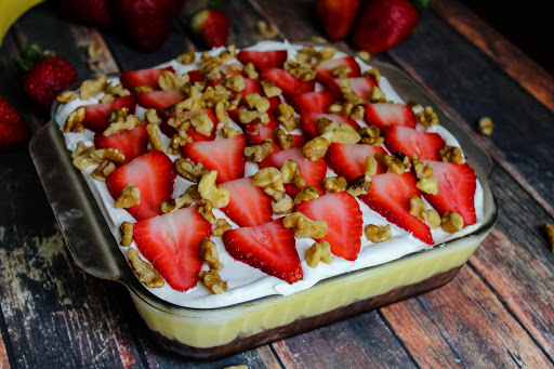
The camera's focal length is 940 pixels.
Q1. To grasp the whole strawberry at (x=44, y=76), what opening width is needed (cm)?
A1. 3.6 cm

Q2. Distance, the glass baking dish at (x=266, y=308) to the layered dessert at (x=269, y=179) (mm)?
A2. 70 mm

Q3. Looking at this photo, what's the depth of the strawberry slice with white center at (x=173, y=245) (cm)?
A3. 46.5 cm

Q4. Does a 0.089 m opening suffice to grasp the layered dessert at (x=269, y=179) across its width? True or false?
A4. false

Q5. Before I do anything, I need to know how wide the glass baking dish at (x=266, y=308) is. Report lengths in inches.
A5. 8.0 in

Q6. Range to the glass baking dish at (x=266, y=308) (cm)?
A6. 46.2 cm

